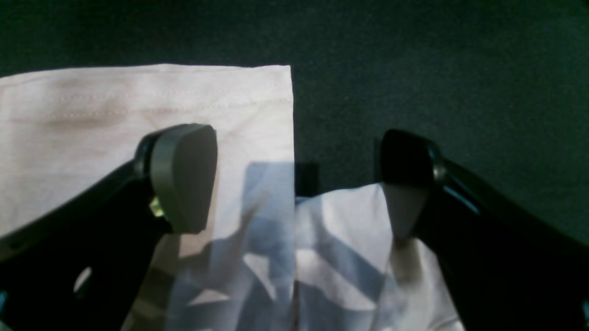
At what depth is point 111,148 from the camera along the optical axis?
0.109 meters

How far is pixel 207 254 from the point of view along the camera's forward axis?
95 mm

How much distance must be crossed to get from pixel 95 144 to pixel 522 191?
0.714 ft

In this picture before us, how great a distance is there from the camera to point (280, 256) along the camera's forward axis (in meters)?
0.110

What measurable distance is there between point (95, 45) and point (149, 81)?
2.6cm

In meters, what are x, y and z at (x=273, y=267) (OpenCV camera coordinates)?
(-0.009, 0.044, 0.109)

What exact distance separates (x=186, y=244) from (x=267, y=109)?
0.217 feet

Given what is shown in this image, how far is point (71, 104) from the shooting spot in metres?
0.105

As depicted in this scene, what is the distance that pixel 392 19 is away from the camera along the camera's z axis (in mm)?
122

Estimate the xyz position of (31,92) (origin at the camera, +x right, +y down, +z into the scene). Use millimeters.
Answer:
(-110, -30, 103)

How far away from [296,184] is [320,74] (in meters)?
0.054

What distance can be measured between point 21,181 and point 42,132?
0.023 m

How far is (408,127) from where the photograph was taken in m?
0.128

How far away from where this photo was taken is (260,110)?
116 millimetres

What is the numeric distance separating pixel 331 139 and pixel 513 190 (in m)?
0.108

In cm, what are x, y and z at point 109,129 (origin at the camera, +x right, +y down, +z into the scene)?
(-8.1, -1.6, 11.0)

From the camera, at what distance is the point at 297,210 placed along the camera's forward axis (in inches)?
4.63

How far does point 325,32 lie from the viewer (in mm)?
118
